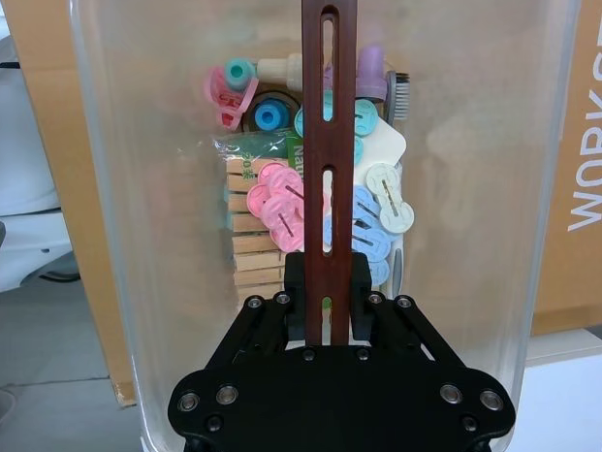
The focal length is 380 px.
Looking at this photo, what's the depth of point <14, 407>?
around 90.3 cm
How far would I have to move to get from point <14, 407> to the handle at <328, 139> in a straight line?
around 113.2 cm
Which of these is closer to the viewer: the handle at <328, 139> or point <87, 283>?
the handle at <328, 139>
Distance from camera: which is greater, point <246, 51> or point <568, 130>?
point <568, 130>
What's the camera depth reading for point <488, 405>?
around 10.6 cm
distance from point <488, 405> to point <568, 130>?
around 34.4 cm
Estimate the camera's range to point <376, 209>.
around 27.1 cm
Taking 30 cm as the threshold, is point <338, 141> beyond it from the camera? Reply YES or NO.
NO
